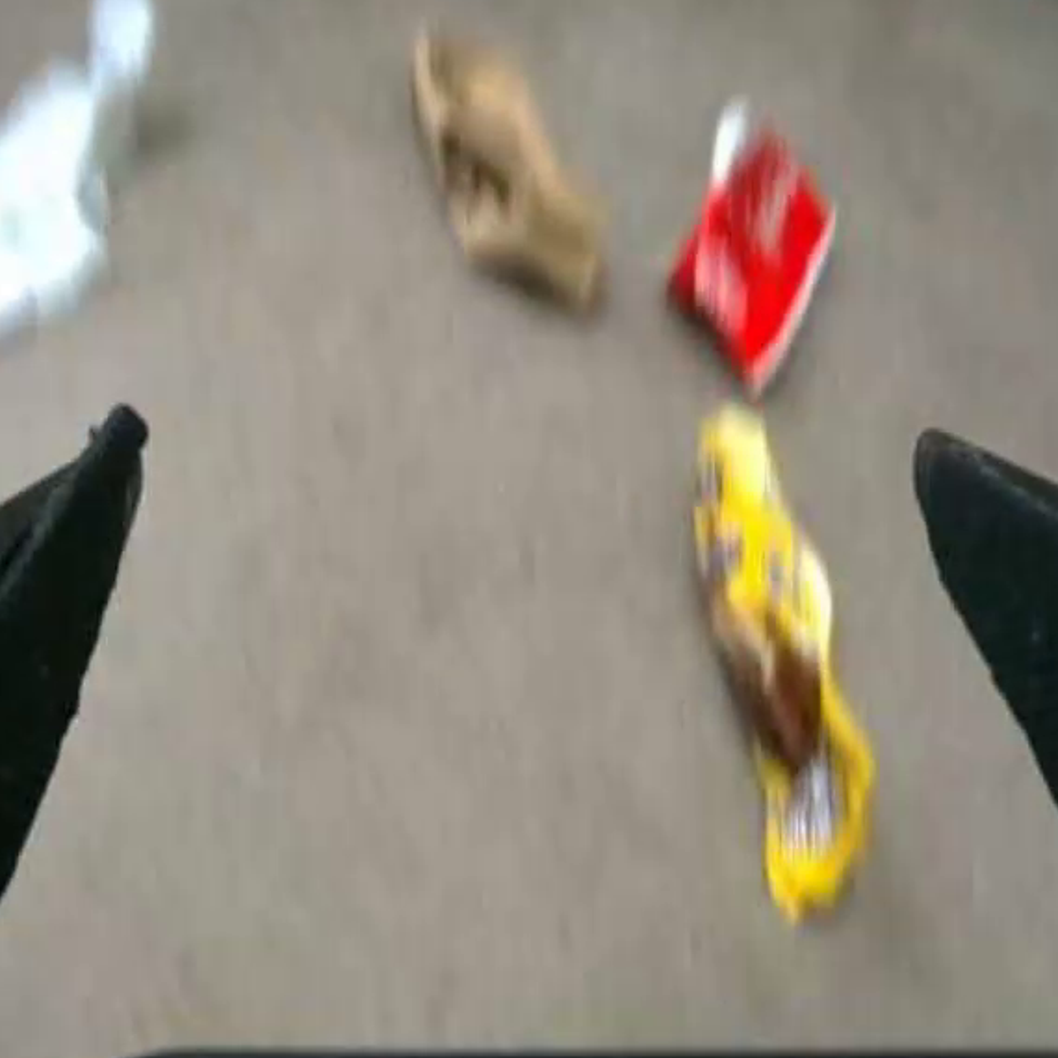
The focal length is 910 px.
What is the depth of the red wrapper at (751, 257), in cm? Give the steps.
True size ≈ 8.3 cm
Edge pixels: (694, 229), (814, 289)
Apparent size = √((814 − 694)² + (289 − 229)²) = 134 px
Distance from the camera = focal length × true size ÷ apparent size = 910 × 8.3 ÷ 134 = 56.4 cm
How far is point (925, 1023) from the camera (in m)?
0.329
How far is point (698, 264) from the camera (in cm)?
52.1
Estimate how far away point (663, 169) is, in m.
0.626
